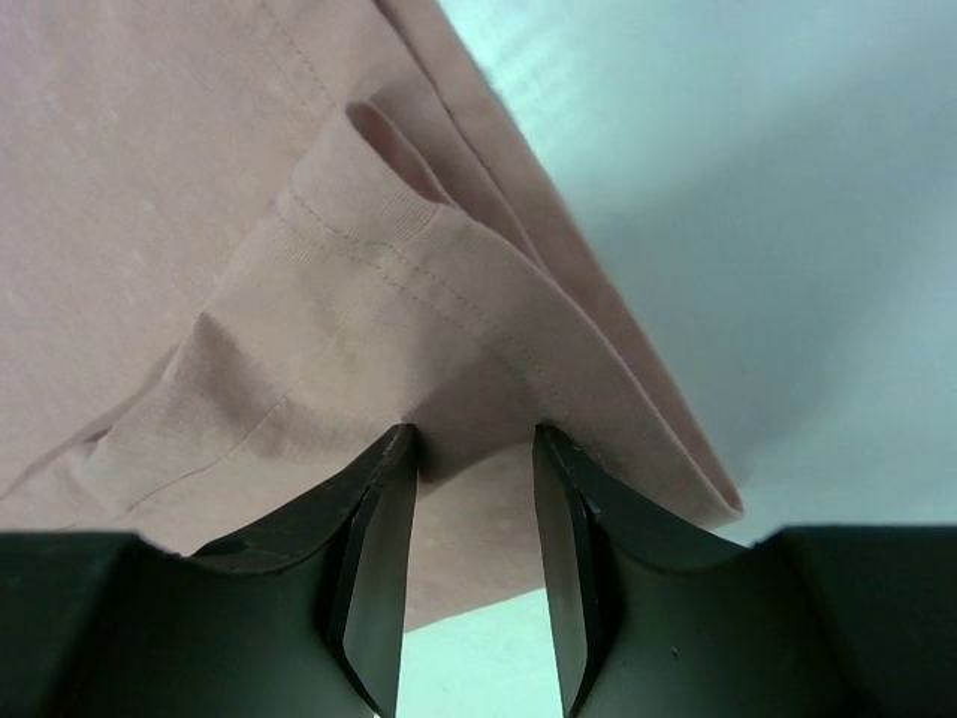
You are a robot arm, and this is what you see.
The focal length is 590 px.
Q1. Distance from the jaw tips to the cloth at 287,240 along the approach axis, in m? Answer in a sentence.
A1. The remaining forward travel before the fingers are even with the cloth at 287,240 is 0.028 metres.

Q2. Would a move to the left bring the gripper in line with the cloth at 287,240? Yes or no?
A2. Yes

